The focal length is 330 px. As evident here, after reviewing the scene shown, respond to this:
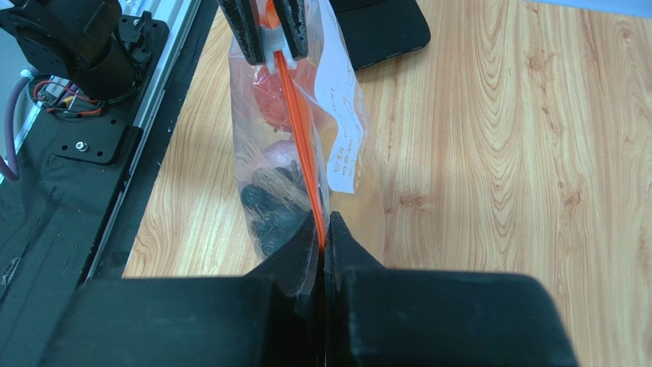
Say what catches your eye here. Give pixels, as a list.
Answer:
- white label [340,122]

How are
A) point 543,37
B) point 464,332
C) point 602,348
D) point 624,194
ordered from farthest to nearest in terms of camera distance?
point 543,37 → point 624,194 → point 602,348 → point 464,332

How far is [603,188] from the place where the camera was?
0.371m

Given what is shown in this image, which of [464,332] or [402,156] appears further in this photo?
[402,156]

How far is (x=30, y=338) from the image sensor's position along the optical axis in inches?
12.02

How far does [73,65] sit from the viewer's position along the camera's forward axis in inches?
11.69

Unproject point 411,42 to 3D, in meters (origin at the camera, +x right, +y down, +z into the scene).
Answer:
(0.110, -0.170, 0.398)

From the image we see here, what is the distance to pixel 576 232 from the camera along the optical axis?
35.4cm

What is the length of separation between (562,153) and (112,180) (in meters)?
0.515

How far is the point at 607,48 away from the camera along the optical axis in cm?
43.6

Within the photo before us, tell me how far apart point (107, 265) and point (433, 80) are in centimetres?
43.0

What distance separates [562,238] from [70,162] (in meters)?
0.543

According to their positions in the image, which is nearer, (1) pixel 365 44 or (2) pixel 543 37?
(1) pixel 365 44

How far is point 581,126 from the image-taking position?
0.396m

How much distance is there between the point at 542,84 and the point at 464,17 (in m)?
0.137

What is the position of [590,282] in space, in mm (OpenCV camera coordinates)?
(279, 103, 337)

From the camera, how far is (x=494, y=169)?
37.5 cm

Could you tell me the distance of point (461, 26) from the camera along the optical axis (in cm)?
44.1
